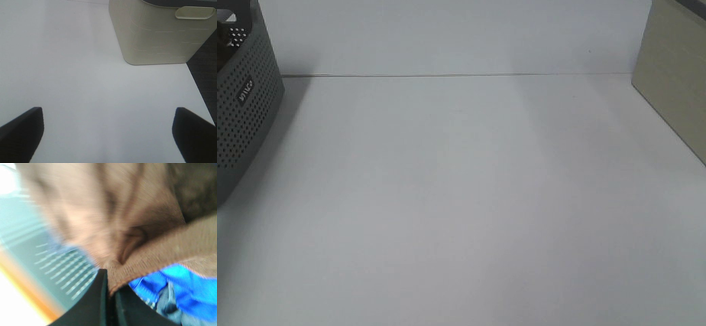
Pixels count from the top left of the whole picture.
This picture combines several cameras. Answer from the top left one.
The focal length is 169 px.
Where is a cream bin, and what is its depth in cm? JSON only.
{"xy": [156, 34], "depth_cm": 40.6}
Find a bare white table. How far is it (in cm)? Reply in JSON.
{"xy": [85, 85], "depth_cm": 42.7}
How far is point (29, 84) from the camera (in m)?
0.404
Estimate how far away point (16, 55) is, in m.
0.454
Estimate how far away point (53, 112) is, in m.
0.370
